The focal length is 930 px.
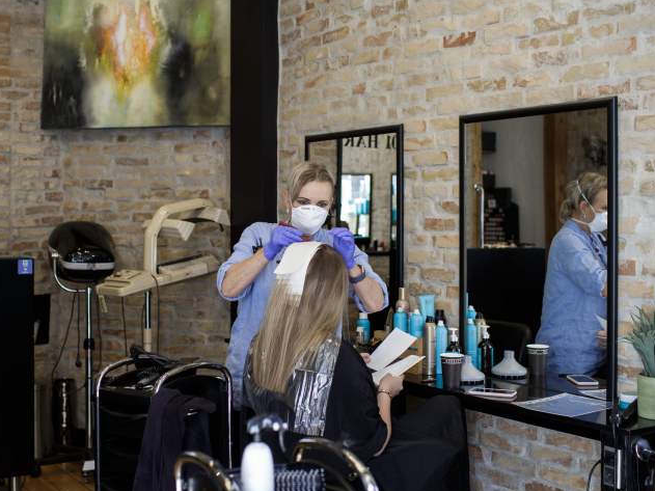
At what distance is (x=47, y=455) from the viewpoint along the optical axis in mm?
5416

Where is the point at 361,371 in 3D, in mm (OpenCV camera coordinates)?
(108, 398, 2957)

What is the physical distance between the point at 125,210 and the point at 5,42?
1330 mm

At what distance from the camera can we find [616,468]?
9.38 ft

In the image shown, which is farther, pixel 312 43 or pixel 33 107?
pixel 33 107

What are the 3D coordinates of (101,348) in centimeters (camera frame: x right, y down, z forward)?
(-142, 65, 580)

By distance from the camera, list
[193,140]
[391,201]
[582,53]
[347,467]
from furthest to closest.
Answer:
1. [193,140]
2. [391,201]
3. [582,53]
4. [347,467]

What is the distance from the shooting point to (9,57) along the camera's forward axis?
5.80 metres

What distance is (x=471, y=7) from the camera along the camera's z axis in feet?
12.6

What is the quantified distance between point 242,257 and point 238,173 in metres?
1.38

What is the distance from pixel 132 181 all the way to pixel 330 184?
7.63 feet

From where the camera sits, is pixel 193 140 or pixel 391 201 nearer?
pixel 391 201

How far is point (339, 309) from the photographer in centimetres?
299

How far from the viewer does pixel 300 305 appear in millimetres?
2966

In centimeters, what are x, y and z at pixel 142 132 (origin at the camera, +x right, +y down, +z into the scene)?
(-115, -70, 570)

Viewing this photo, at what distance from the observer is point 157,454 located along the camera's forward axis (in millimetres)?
3069

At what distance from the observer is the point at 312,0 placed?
4.75m

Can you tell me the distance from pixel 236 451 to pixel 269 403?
2.34 feet

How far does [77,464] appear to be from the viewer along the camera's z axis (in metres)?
5.42

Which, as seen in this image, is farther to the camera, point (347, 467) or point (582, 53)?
point (582, 53)

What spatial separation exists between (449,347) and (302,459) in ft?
4.36

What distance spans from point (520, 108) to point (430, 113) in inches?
20.6

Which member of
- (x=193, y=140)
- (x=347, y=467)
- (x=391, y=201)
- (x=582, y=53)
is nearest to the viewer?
(x=347, y=467)
